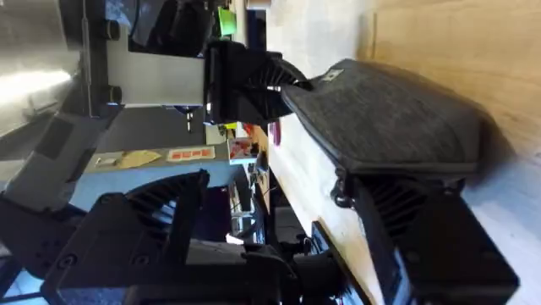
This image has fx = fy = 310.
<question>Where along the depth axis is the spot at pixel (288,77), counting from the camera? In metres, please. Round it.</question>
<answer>0.34</answer>
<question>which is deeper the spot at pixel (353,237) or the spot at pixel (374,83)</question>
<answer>spot at pixel (353,237)</answer>
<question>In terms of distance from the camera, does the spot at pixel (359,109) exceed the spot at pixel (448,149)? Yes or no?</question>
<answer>yes</answer>
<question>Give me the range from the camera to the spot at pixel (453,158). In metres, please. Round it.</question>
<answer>0.21</answer>
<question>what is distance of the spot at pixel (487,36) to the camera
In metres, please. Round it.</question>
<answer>0.20</answer>
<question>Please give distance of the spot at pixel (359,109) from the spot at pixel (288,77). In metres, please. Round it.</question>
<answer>0.12</answer>
